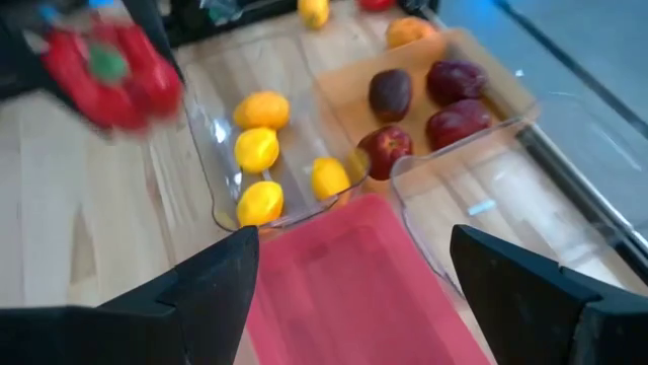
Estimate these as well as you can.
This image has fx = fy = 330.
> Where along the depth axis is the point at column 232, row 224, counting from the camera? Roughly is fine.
About 0.43m from the camera.
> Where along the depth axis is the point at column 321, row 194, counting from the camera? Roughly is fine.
About 0.41m from the camera.
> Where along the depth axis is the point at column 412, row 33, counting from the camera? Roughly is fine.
About 0.51m from the camera.
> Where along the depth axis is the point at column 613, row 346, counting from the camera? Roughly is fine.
About 0.05m from the camera.
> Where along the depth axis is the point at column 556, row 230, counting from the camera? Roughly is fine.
About 0.42m from the camera.
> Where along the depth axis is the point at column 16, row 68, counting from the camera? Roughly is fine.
About 0.20m from the camera.
